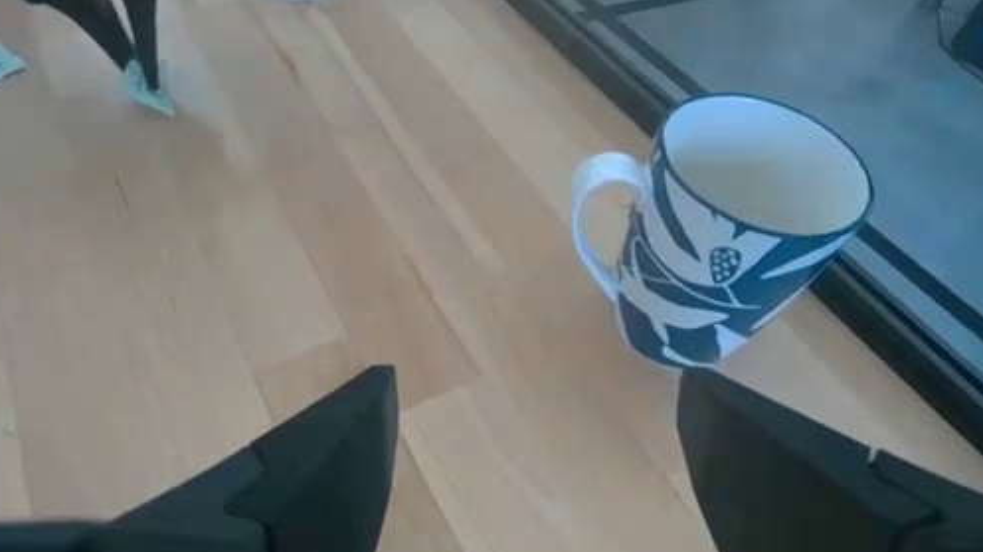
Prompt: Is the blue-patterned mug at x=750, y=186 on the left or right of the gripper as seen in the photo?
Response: right

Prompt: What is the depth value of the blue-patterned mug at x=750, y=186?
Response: about 295 mm

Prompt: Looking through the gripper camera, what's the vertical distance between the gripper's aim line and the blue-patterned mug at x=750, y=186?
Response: up: 3 mm

